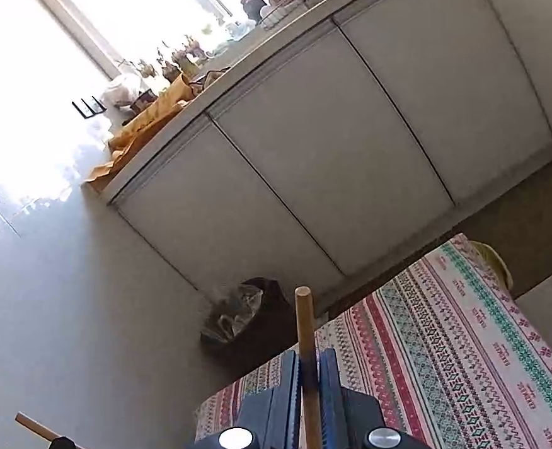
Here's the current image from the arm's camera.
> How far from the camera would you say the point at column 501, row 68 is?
Approx. 88.6 centimeters
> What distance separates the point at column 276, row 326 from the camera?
Approx. 99.7 centimeters
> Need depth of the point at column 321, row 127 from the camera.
Approx. 99.5 centimeters
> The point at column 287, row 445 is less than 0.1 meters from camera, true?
Yes
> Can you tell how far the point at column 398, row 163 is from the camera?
Approx. 102.8 centimeters
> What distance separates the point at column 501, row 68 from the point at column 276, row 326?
Approx. 94.9 centimeters
